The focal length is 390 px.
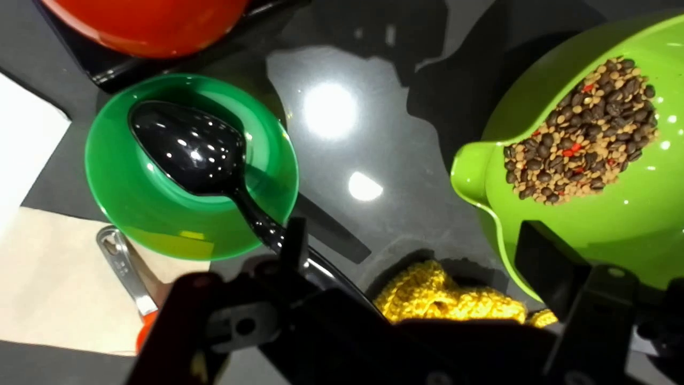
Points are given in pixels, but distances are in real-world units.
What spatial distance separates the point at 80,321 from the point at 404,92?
321 mm

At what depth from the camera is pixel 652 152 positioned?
29.9cm

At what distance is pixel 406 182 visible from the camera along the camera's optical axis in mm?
305

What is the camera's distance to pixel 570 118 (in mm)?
279

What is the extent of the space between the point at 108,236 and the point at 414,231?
0.774ft

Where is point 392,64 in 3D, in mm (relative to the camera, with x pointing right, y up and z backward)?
(33, 86, -263)

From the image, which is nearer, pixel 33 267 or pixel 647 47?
pixel 647 47

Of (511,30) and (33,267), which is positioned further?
(33,267)

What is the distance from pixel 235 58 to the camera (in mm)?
249

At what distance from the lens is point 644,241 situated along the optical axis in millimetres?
302

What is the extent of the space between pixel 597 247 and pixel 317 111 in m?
0.245

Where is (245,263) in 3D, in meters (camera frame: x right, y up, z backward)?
(-0.080, -0.057, -0.320)

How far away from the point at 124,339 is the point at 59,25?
0.907ft

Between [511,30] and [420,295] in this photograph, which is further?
[420,295]

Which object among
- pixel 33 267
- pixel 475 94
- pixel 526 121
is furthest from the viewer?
pixel 33 267

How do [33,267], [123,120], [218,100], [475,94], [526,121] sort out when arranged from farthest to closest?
[33,267]
[475,94]
[218,100]
[123,120]
[526,121]

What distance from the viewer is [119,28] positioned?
148 millimetres

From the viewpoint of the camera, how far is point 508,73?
275mm

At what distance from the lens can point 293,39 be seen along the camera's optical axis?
0.815 ft

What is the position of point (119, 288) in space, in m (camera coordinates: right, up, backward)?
(-0.182, -0.077, -0.318)

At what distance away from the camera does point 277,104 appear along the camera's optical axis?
266 millimetres

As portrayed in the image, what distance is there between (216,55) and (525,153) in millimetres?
227
